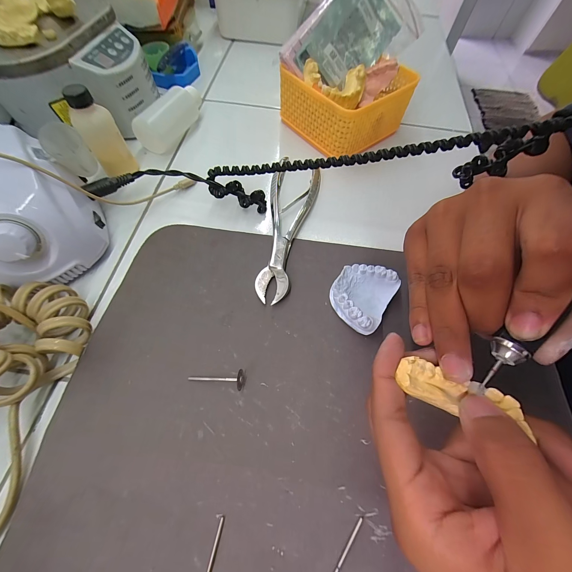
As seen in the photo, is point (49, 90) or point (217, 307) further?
point (49, 90)

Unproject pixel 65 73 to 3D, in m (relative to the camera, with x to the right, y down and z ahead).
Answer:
(-0.222, -0.215, 0.257)

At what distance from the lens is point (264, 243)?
26.6 cm

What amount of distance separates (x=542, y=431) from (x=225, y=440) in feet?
0.589

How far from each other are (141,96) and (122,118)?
3.5 centimetres

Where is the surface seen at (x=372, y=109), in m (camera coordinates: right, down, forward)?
(0.096, -0.197, 0.285)

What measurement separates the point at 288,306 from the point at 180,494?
15.5 centimetres

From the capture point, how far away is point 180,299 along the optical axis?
0.768 ft

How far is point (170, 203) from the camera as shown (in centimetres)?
28.8

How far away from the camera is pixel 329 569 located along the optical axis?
0.157m

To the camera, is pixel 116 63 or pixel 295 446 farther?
pixel 116 63

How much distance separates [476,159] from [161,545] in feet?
1.249

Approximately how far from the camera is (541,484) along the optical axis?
3.44 inches

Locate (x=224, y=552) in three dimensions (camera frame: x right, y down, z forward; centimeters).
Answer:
(-3.8, 16.5, 15.8)

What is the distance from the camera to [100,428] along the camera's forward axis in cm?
18.1

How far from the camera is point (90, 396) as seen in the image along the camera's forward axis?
189mm

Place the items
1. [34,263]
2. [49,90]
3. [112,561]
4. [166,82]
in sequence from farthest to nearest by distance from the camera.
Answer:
1. [166,82]
2. [49,90]
3. [34,263]
4. [112,561]

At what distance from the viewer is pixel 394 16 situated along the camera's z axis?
1.007 feet

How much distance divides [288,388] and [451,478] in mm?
113

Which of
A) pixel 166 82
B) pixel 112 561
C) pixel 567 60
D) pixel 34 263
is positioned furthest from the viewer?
pixel 567 60

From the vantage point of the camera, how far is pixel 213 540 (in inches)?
6.32

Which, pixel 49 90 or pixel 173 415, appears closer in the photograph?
pixel 173 415

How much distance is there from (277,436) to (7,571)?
17.5 centimetres
